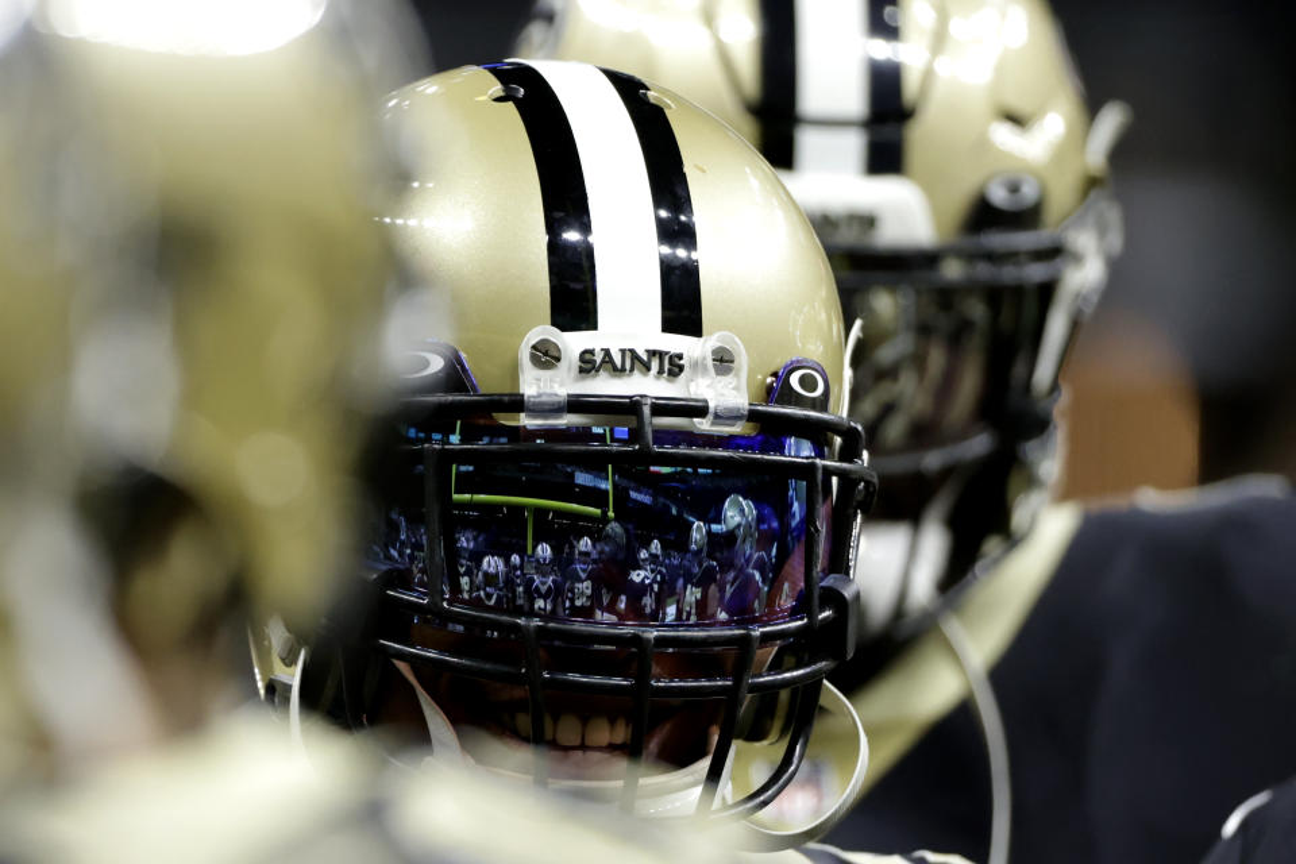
The distance between the camera and the reflective visor near x=610, y=531 comes out to 113.7 cm.
